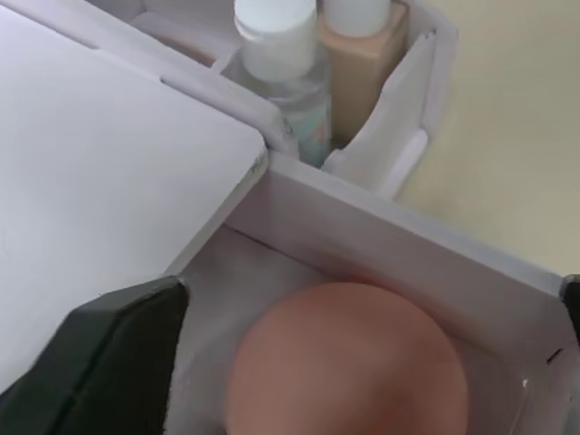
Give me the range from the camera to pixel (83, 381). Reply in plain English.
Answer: Approximately 6 centimeters.
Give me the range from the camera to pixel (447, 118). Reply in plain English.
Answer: Approximately 27 centimeters.
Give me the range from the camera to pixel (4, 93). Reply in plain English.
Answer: Approximately 13 centimeters.
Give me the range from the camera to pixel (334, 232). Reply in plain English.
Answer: Approximately 13 centimeters.
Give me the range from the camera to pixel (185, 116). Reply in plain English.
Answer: Approximately 12 centimeters.
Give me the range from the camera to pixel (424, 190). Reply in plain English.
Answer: Approximately 25 centimeters.
